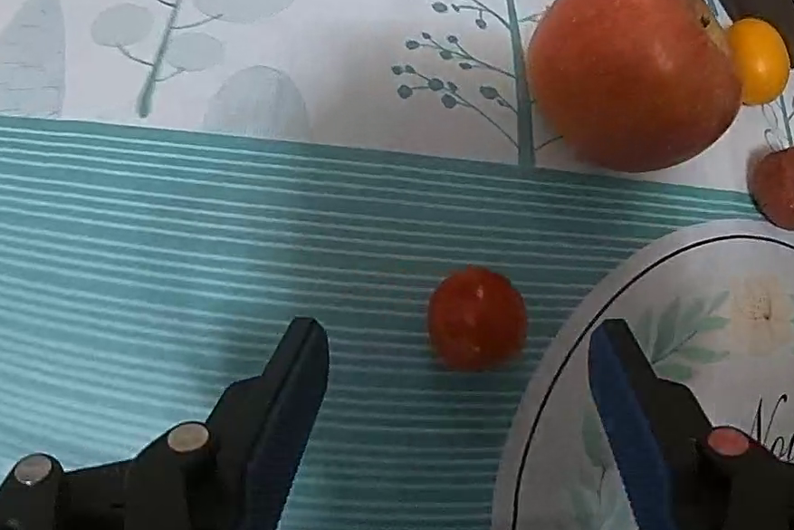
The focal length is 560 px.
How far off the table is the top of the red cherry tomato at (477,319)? It reaches 0.021 meters.
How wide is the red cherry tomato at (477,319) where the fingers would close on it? Roughly 0.026 meters.
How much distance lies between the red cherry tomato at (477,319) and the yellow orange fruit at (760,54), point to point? That's roughly 0.151 meters.
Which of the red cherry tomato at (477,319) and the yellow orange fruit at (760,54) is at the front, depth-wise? the red cherry tomato
